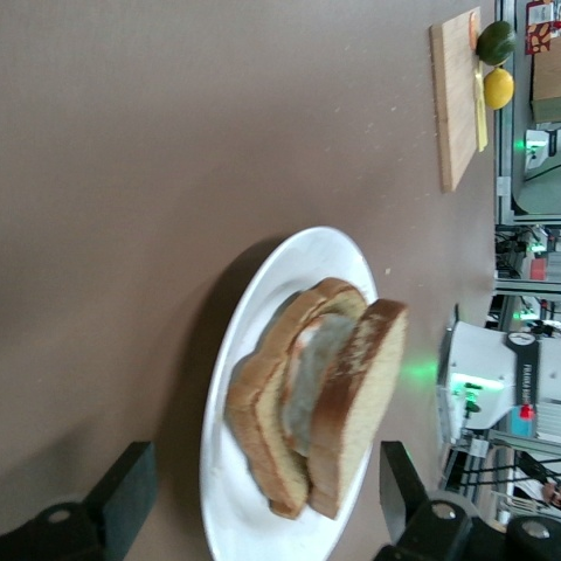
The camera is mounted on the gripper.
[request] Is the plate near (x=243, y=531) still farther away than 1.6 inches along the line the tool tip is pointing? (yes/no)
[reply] Yes.
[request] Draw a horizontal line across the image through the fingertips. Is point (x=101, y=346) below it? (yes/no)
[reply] No.
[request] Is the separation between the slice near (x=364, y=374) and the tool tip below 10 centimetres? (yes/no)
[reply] Yes.
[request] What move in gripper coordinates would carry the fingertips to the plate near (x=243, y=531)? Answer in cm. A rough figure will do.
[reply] Left by 2 centimetres, down by 8 centimetres, forward by 8 centimetres.
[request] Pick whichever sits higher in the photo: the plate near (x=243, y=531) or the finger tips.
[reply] The finger tips.
